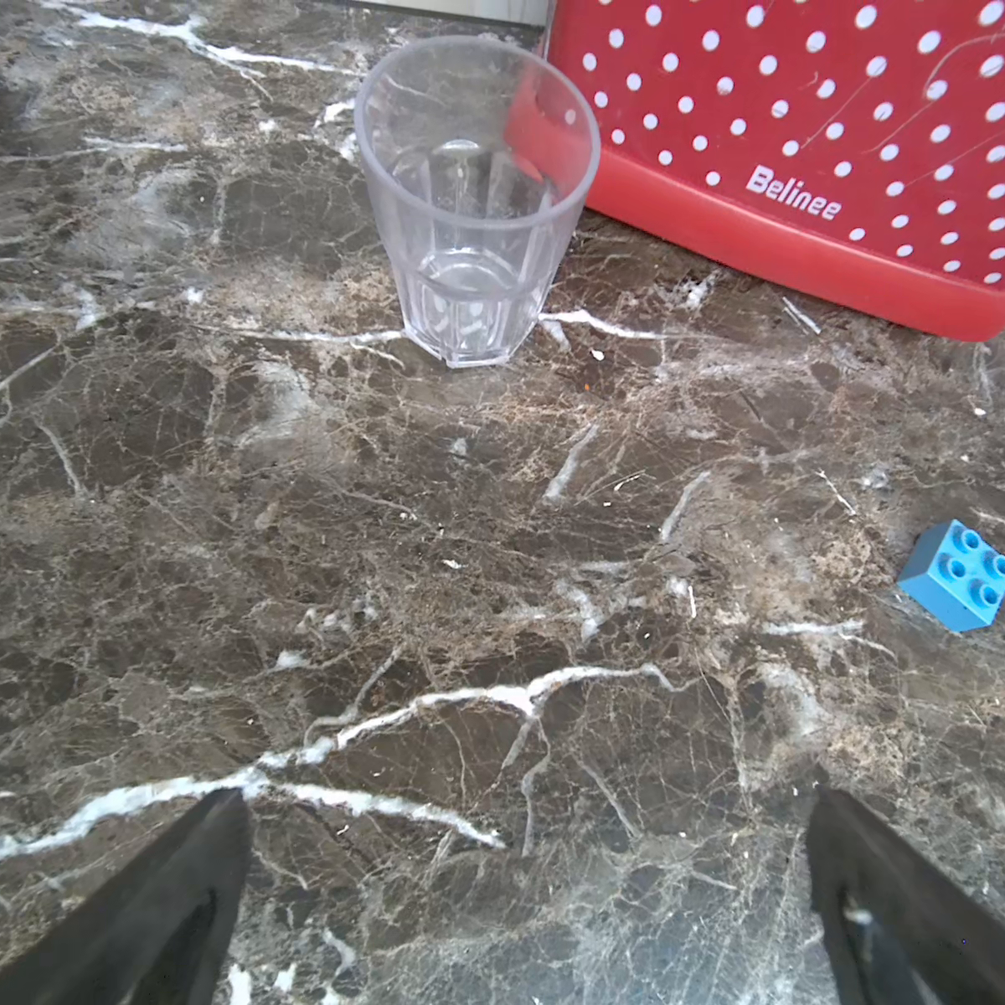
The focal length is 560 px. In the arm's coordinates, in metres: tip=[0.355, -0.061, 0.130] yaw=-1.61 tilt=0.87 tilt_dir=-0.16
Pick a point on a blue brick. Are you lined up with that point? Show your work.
Blue brick: at (956, 577)
Going straight down, the gripper lands at: (483, 785)
Offset right in the image ≈ 0.197 m
Offset up in the image ≈ 0.075 m
Image right, in the arm's axes = (cos(yaw), sin(yaw)) = (cos(-1.61), sin(-1.61)) = (-0.039, -0.999)
Image up, in the arm's axes = (-sin(yaw), cos(yaw)) = (0.999, -0.039)
Move = offset right · image right + offset up · image up = 0.197 · (-0.039, -0.999) + 0.075 · (0.999, -0.039) = (0.067, -0.200) m
Target = tip + move = (0.355, -0.061) + (0.067, -0.200) = (0.422, -0.261) m
Length of the move = √(0.067² + (-0.200)²) = 0.211 m
Lined up (within 0.02 m)? 0.211 ≥ 0.02, so no
